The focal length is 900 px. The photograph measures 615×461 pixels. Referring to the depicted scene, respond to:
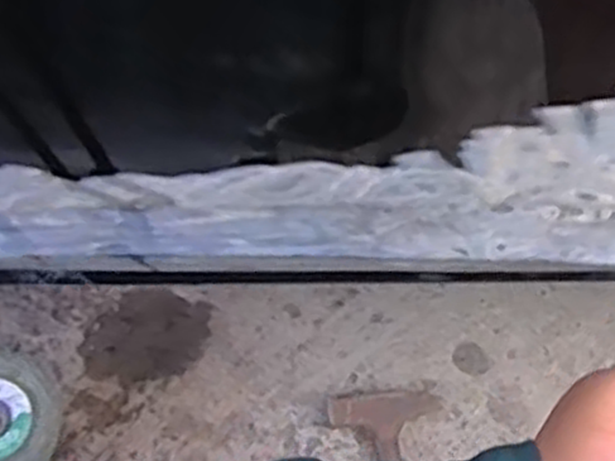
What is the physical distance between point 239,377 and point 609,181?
0.522 meters

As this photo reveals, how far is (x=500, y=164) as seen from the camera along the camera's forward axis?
273mm

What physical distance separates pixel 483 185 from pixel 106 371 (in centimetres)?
55.8

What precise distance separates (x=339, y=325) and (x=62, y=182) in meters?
0.497

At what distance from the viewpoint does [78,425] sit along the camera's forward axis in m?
0.765

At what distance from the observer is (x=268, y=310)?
774mm

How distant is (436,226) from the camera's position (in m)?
0.316

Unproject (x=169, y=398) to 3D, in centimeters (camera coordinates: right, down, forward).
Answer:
(-11.4, 14.2, 76.2)

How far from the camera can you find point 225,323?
0.774 m

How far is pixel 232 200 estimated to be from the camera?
0.303 meters

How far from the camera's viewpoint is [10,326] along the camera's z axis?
798 mm

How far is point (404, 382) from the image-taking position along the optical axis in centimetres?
75.0

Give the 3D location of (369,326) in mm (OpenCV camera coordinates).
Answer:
(54, 83, 765)

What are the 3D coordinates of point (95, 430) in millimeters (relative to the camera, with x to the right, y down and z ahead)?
(-175, 168, 761)

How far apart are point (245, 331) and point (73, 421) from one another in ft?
0.525

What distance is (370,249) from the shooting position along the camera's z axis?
0.330 metres

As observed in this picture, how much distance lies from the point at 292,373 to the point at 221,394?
6.2 centimetres

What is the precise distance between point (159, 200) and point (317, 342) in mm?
475
